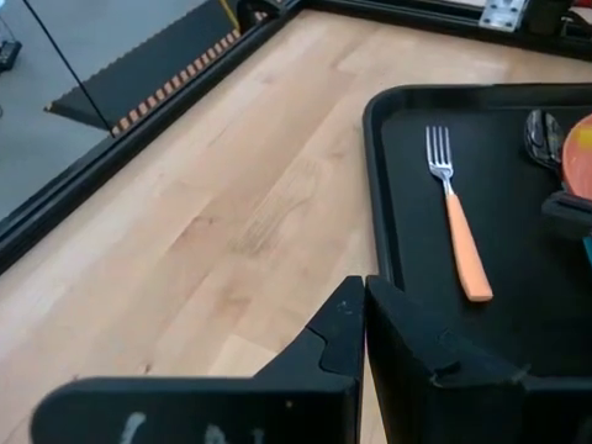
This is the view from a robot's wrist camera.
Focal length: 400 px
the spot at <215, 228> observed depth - 0.375 m
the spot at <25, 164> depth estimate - 1.794 m
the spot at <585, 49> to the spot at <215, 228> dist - 0.541 m
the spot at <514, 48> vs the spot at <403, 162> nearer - the spot at <403, 162>
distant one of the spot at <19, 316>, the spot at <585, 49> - the spot at <585, 49>
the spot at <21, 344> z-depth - 0.315 m
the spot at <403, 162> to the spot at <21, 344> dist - 0.368 m
